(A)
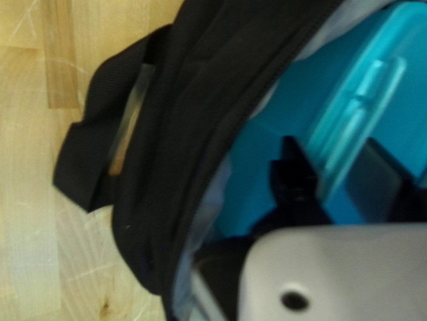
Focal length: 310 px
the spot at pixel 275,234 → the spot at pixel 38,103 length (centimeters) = 14.7
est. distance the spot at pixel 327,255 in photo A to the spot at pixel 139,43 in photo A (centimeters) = 14.8
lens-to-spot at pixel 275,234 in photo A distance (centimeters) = 9.4
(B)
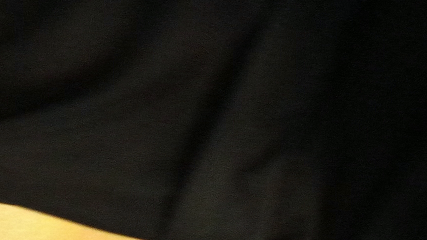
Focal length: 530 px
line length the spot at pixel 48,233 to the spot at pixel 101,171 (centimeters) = 12.8
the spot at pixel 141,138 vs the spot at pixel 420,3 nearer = spot at pixel 420,3
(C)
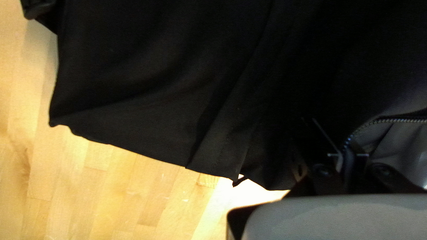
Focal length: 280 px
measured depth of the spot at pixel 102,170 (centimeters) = 34.1
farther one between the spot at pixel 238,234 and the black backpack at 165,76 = black backpack at 165,76
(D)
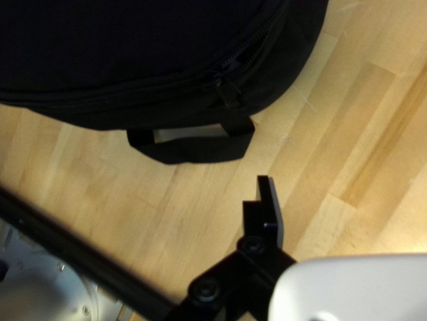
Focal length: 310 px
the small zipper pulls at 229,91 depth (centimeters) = 18.8
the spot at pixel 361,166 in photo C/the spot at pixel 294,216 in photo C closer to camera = spot at pixel 294,216 in photo C
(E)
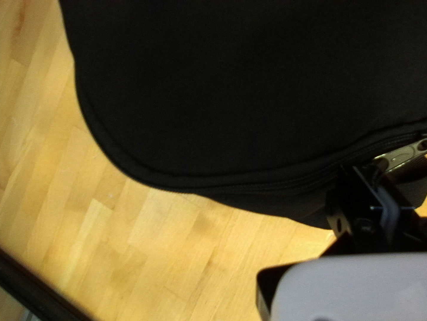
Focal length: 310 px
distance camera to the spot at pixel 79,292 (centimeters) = 34.5
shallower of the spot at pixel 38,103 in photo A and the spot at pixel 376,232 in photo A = spot at pixel 376,232 in photo A
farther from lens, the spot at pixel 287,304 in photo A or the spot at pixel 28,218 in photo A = spot at pixel 28,218 in photo A
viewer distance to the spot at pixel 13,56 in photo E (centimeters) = 37.5
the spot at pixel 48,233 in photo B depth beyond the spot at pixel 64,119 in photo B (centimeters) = 11.3
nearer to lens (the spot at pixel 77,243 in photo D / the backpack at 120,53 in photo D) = backpack at 120,53 in photo D
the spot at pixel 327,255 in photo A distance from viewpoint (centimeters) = 8.3
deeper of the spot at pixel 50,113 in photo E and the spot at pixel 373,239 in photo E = spot at pixel 50,113 in photo E
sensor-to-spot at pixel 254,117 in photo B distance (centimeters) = 21.7
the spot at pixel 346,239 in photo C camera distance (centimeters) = 7.0
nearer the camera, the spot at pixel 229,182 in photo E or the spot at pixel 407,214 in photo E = spot at pixel 407,214 in photo E
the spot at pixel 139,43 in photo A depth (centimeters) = 17.5
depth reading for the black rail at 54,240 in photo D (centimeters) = 36.8
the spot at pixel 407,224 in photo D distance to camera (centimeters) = 26.3
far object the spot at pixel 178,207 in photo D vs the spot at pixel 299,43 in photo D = spot at pixel 178,207 in photo D
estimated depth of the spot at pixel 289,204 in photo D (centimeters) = 29.2
